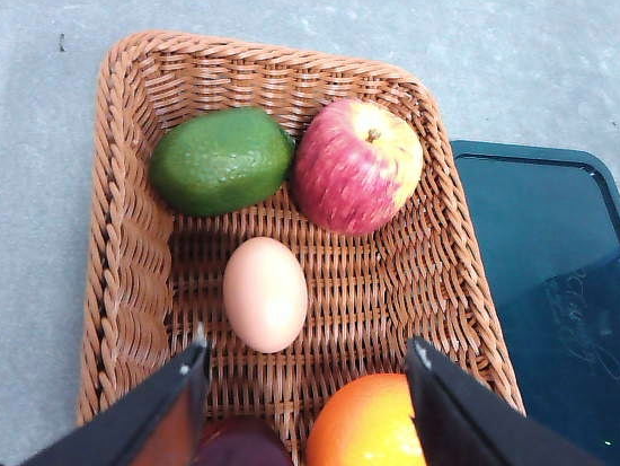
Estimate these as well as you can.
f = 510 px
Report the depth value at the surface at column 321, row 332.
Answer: 0.295m.
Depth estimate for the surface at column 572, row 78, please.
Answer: 0.490m.
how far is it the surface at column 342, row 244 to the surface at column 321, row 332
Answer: 0.059m.
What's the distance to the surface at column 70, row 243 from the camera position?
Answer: 0.285m.
